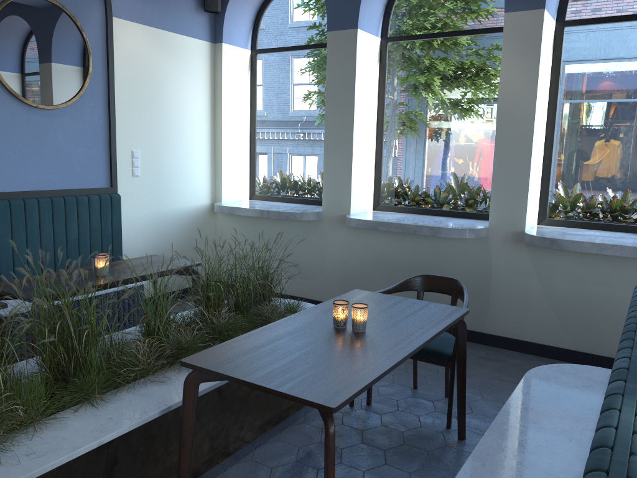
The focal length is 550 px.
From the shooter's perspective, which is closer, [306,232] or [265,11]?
[306,232]

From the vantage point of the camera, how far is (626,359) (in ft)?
5.69

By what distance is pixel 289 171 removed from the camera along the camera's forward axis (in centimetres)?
614

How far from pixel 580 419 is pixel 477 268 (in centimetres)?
231

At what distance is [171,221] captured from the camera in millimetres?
5617

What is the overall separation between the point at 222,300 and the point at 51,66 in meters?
2.55

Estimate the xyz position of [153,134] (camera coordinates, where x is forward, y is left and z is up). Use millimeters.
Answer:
(5303, 1588, 1002)

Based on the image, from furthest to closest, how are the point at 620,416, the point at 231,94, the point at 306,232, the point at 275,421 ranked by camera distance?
the point at 231,94
the point at 306,232
the point at 275,421
the point at 620,416

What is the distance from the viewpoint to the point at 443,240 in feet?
15.6

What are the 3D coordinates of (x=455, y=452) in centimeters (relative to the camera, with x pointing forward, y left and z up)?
(296, -74, -114)

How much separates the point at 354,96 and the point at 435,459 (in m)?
3.30

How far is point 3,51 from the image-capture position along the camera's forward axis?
404 cm

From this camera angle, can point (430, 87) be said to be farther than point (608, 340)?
Yes

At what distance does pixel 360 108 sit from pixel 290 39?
1392 millimetres

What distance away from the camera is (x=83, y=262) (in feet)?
15.5

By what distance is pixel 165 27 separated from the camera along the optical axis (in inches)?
208

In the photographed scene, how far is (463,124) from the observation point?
5056 mm

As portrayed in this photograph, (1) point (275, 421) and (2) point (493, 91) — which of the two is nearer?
(1) point (275, 421)

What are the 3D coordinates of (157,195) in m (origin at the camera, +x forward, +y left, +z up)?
(5.43, 1.58, 0.43)

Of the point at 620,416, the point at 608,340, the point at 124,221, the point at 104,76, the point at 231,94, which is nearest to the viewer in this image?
the point at 620,416

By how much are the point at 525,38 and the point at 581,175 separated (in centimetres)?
123

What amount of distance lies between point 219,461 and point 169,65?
3.94 m

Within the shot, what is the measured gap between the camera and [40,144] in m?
4.36
